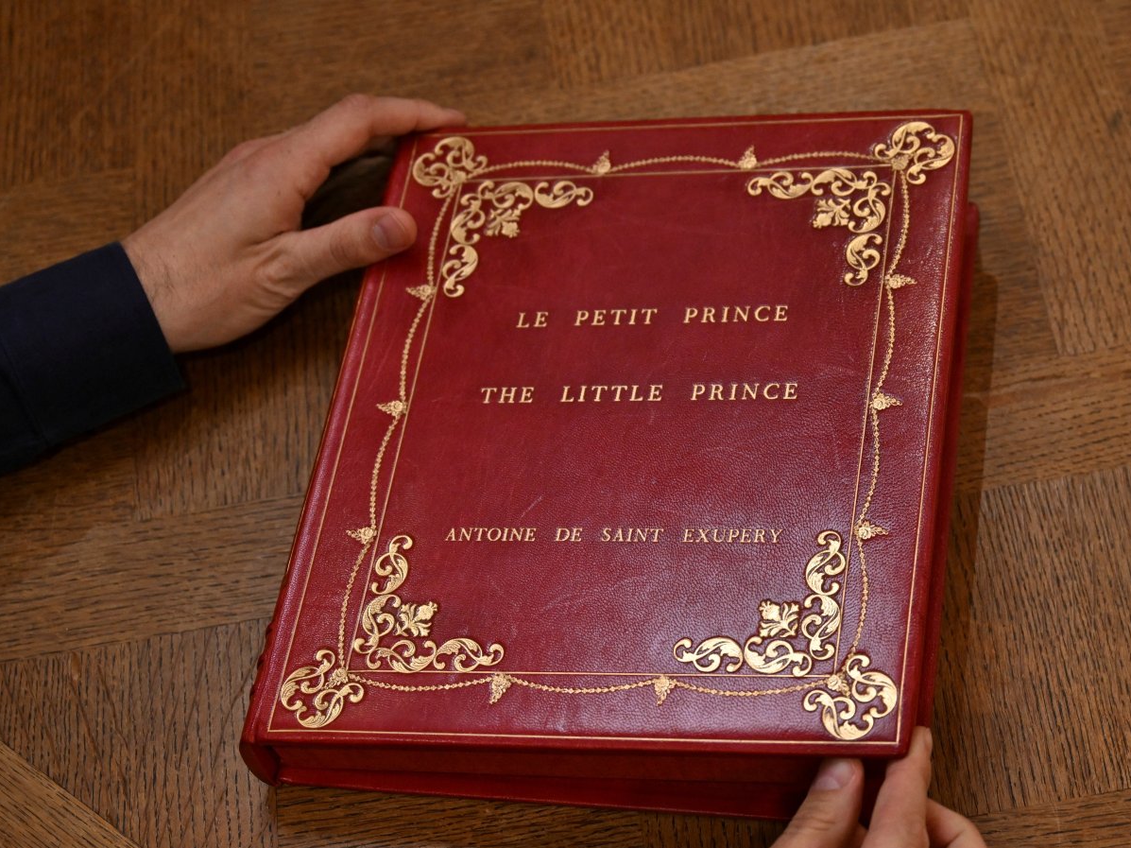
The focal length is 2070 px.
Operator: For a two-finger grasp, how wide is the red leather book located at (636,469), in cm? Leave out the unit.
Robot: 27
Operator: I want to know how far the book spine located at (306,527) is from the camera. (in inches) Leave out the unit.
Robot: 32
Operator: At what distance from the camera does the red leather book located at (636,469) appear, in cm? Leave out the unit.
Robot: 79
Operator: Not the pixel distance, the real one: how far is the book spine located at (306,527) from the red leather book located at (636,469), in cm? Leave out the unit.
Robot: 13
